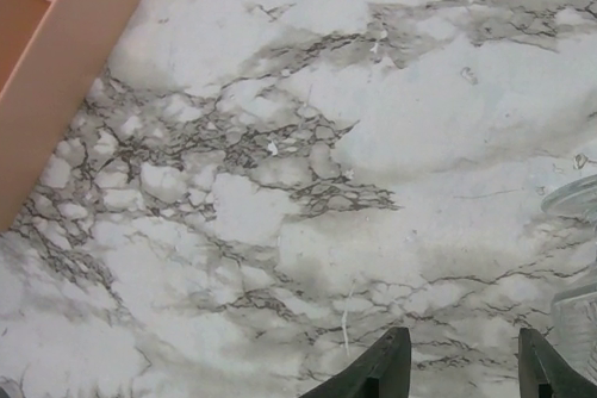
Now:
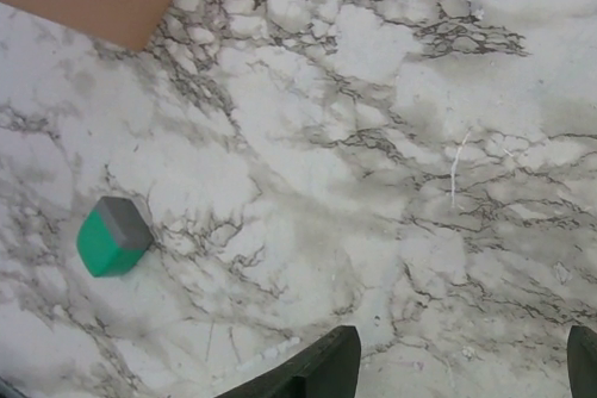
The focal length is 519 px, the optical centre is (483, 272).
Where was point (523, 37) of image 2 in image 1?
[393, 192]
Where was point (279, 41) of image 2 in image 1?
[156, 211]
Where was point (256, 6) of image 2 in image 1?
[130, 179]
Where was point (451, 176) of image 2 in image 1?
[342, 328]
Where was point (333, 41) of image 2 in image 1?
[211, 208]
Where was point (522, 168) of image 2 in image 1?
[409, 314]
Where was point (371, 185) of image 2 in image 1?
[265, 344]
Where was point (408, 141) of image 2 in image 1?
[296, 298]
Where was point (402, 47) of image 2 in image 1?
[280, 209]
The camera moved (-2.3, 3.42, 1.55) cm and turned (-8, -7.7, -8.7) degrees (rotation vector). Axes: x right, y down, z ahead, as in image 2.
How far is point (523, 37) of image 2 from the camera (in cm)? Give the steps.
In image 1: (393, 192)
Lens distortion: small
Without the rotation = (393, 192) rotated by (8, 7.7, 8.7) degrees = (481, 110)
Shift in y = 110 − 37 = 73 px
Pixels from centre = 110 − 272 = -162 px
Depth = (focal length × move down − pixels from centre × move ahead) ÷ shift = (519 × 3.42 − (-162) × 1.55) ÷ 73 = (1774.98 − (-251.1)) ÷ 73 = 2026.08 ÷ 73 = 27.8 cm
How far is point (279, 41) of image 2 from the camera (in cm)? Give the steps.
In image 1: (156, 211)
Lens distortion: small
Without the rotation = (156, 211) rotated by (8, 7.7, 8.7) degrees = (255, 101)
Shift in y = 101 − 41 = 60 px
Pixels from centre = 101 − 272 = -171 px
Depth = (focal length × move down − pixels from centre × move ahead) ÷ shift = (519 × 3.42 − (-171) × 1.55) ÷ 60 = (1774.98 − (-265.05)) ÷ 60 = 2040.03 ÷ 60 = 34.0 cm
